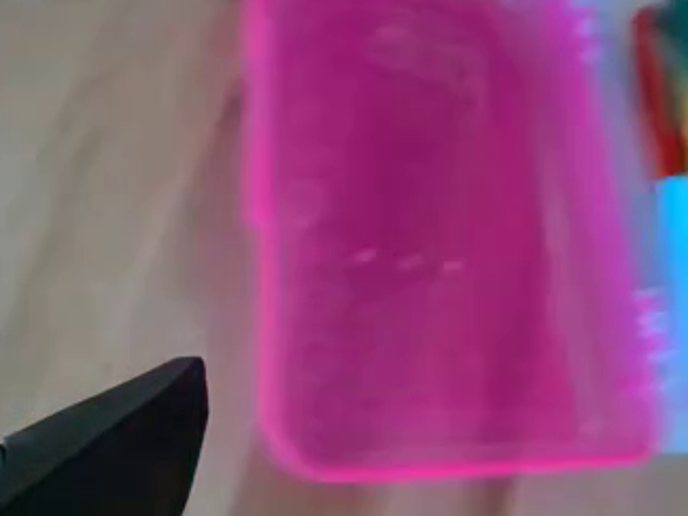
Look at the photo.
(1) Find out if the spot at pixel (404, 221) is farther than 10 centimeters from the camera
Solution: Yes.
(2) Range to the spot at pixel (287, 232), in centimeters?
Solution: 22 centimeters.
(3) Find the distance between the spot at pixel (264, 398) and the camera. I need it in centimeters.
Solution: 20 centimeters.
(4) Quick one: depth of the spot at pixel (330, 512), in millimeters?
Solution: 198 millimeters.
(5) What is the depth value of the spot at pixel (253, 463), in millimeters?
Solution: 196 millimeters.
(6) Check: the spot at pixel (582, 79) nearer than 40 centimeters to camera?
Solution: Yes.
